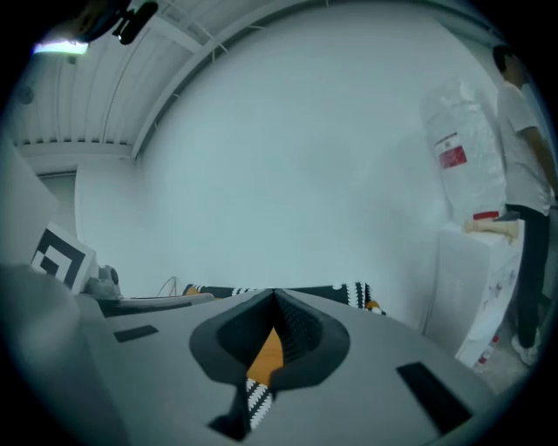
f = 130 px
Q1. Do you think pixel (170,145) or pixel (306,120) is closer to the camera?
A1. Pixel (306,120)

Q2. How far from the camera would you say pixel (282,214) is? Don't use digits.
A2. Sixty-five centimetres

Q3. Which of pixel (367,165) or pixel (206,142) is the shorter distance from the camera?
A3. Pixel (367,165)

